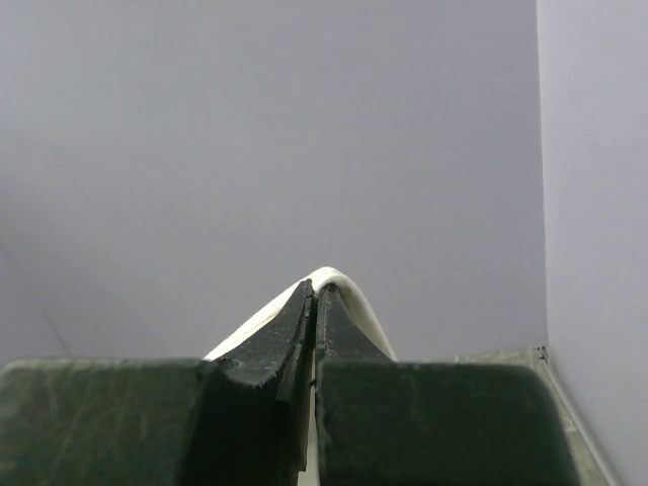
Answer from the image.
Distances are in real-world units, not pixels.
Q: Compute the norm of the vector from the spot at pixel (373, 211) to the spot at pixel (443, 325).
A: It comes to 31.2cm.
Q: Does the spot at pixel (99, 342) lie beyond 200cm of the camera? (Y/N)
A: N
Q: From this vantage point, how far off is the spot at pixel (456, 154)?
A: I'd estimate 73.7cm.
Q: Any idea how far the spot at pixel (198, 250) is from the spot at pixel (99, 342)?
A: Roughly 41.4cm in a straight line.
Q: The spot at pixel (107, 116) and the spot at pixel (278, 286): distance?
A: It comes to 48.6cm.
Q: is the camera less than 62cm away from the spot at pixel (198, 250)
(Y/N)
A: N
